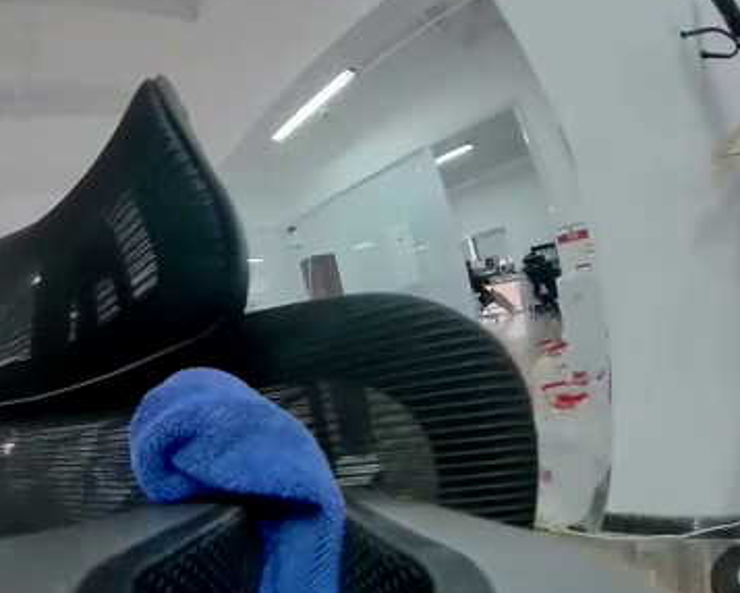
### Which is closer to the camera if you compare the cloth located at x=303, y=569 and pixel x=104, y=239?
The cloth located at x=303, y=569.

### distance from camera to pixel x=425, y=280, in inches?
Approximately 132.9 inches.

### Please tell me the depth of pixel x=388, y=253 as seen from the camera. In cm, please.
Approximately 358.7 centimeters.

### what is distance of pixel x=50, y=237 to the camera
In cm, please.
Approximately 13.4 centimeters.

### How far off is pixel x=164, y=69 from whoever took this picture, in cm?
Approximately 232.7 centimeters.

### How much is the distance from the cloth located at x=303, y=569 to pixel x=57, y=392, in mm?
Approximately 171 millimeters.

